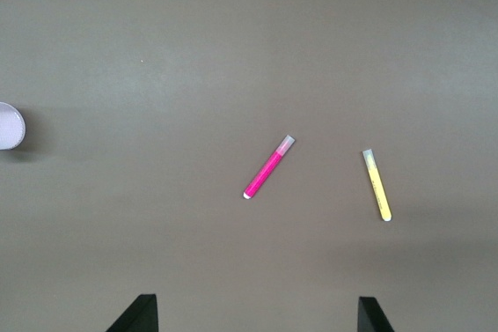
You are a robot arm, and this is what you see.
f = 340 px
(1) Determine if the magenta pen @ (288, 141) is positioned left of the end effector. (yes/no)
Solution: no
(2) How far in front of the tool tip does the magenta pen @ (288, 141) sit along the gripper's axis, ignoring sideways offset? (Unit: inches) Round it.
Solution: Around 17 inches to go.
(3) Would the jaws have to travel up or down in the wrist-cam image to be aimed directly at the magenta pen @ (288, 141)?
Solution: Camera frame says up.
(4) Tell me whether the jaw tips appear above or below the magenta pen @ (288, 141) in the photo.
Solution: The jaw tips appear below the magenta pen @ (288, 141) in the photo.
